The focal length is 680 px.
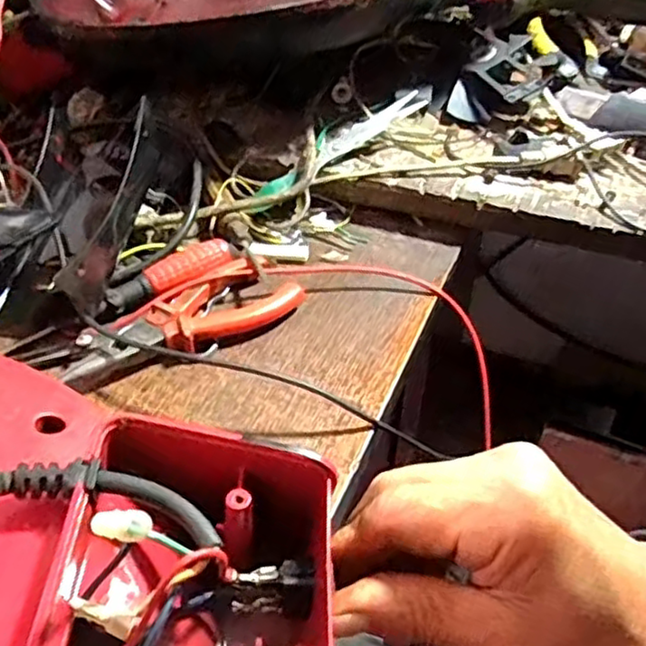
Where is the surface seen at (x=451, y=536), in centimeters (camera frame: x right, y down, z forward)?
(4.1, 6.8, 21.7)

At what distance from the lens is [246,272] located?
0.414 metres

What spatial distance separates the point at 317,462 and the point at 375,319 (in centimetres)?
18.6

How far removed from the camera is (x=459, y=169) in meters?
0.481

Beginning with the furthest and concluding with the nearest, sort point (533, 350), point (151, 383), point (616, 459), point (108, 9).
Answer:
1. point (533, 350)
2. point (616, 459)
3. point (108, 9)
4. point (151, 383)

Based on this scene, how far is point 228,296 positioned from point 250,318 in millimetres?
35

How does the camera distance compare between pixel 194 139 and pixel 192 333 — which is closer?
pixel 192 333

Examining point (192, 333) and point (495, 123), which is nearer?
point (192, 333)

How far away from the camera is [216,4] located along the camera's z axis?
2.121ft

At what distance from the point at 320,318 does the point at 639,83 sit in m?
0.366

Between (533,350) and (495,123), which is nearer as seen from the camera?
(495,123)

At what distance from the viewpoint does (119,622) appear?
0.678 ft

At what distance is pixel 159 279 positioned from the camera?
1.348 feet

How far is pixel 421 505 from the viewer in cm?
22.5

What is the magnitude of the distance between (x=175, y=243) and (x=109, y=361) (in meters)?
0.113

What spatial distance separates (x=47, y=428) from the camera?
10.38 inches

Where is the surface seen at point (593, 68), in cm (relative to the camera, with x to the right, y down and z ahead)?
(21.7, -20.5, 54.9)

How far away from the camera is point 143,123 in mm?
436

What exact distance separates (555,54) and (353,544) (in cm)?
45.3

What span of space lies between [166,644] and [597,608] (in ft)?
0.448

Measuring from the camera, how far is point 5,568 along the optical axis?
21.7cm

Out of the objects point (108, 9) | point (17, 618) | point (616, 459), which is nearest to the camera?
point (17, 618)

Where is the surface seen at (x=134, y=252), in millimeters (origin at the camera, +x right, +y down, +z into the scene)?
(-122, -45, 441)
